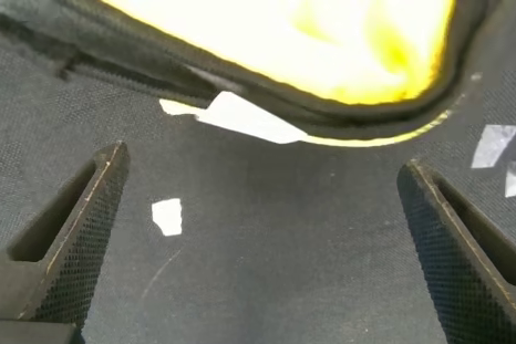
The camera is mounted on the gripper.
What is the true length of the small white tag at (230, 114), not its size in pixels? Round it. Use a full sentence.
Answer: End to end, the small white tag at (230, 114) spans about 6 cm.
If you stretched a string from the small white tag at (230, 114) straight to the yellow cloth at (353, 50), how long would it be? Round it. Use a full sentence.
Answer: The segment joining the small white tag at (230, 114) and the yellow cloth at (353, 50) has a length of 7 cm.
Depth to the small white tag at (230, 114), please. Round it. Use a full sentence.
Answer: The distance between the camera and the small white tag at (230, 114) comes out to 19 cm.
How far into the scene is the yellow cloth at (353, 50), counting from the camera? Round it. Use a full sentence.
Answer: Measured from the camera, the yellow cloth at (353, 50) is 18 cm away.
